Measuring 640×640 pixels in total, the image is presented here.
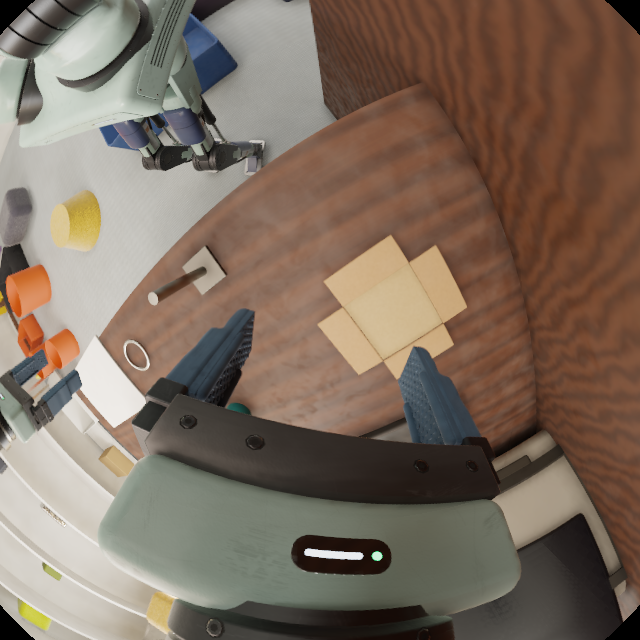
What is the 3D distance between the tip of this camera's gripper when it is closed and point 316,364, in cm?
29.7

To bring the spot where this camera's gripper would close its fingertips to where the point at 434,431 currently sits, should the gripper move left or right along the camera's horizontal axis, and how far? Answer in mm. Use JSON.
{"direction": "right", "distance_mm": 43}

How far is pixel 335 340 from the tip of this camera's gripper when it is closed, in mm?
264

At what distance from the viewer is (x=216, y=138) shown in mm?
873

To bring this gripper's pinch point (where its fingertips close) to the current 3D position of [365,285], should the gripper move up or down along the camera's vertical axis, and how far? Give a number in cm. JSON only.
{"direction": "up", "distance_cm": 6.8}

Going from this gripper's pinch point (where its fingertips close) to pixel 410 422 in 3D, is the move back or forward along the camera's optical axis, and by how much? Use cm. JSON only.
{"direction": "back", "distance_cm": 3.3}

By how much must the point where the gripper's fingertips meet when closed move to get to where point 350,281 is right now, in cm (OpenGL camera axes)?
(3.8, 7.4, -22.2)

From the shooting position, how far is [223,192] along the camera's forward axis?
99.8cm

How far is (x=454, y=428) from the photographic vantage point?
0.282 ft

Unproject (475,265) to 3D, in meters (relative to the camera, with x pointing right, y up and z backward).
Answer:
(0.248, 0.087, -0.354)

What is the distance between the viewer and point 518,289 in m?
0.36

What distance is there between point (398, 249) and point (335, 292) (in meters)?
0.11

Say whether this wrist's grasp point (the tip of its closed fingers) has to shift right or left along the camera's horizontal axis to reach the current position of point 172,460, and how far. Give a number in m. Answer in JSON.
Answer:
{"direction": "left", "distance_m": 0.040}

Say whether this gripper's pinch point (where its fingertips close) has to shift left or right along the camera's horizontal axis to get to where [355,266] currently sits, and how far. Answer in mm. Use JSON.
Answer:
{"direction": "right", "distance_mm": 45}

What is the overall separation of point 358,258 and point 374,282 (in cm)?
4.3

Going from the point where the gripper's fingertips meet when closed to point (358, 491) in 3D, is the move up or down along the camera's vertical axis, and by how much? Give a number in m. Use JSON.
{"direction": "down", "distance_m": 0.021}

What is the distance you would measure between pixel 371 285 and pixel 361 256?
46mm

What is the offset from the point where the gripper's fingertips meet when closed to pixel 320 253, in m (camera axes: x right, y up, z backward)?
(-0.006, 0.114, -0.214)

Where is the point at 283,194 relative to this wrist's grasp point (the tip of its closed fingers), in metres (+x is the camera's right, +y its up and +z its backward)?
(-0.058, 0.195, -0.181)

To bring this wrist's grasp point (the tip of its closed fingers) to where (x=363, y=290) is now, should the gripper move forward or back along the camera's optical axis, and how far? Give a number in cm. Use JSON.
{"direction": "forward", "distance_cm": 22.6}
